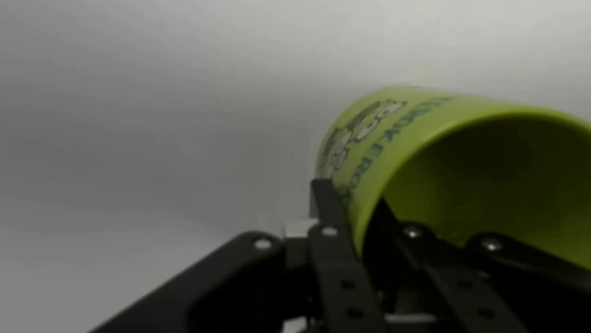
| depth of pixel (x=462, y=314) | 92 millimetres |
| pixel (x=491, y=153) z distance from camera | 208 millimetres |
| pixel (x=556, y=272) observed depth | 114 millimetres |
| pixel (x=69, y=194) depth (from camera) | 219 millimetres |
